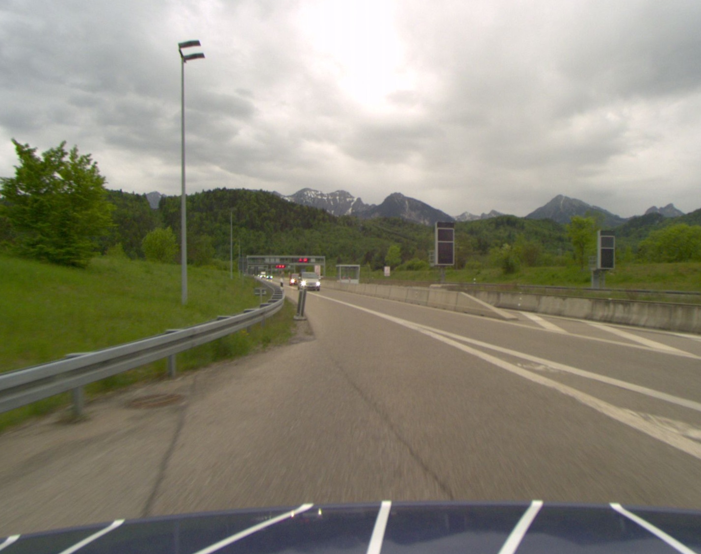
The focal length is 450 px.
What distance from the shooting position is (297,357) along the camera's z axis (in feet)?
29.6

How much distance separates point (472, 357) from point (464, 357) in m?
0.18

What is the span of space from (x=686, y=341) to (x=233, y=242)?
2384 inches

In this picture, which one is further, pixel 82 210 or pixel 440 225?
pixel 440 225

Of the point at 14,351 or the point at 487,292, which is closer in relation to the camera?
the point at 14,351

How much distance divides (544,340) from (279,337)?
6850 mm

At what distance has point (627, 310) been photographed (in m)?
15.4

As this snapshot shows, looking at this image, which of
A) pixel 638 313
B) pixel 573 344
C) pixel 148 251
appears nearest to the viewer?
pixel 573 344

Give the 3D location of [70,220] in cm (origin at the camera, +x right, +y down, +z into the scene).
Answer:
(-1357, -277, 2335)

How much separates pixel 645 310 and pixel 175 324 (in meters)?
15.2

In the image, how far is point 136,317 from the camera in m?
13.1

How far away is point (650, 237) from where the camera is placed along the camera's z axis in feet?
170

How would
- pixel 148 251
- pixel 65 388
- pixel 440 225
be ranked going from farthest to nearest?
pixel 148 251, pixel 440 225, pixel 65 388

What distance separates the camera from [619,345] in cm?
1038

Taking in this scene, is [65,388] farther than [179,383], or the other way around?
[179,383]

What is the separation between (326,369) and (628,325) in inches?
495

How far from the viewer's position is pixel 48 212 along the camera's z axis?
21815 mm

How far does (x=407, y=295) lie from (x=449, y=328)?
13.8m

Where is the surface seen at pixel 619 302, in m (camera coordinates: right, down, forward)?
(10.09, 0.95, 15.76)

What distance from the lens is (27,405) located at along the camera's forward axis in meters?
4.11

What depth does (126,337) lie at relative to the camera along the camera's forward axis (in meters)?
9.67

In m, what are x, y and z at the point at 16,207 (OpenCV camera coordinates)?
(-15.09, -3.17, 21.93)

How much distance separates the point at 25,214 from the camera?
21.7 meters
